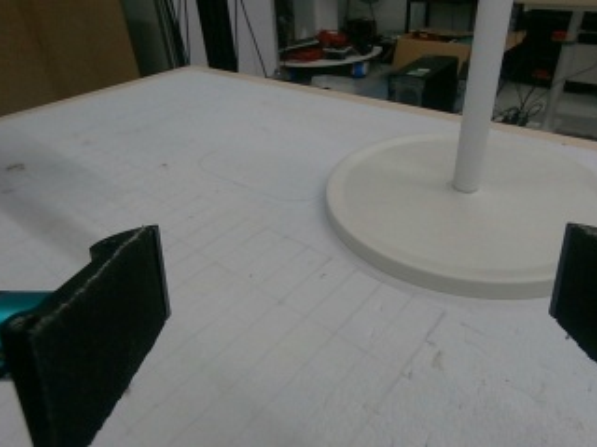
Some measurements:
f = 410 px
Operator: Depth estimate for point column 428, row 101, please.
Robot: 1.66 meters.
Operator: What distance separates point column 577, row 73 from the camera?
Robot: 1.58 meters.
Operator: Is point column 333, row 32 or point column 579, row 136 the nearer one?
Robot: Point column 579, row 136.
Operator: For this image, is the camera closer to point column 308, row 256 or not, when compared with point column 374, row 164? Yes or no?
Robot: Yes.
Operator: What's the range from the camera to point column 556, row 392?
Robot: 0.17 meters.
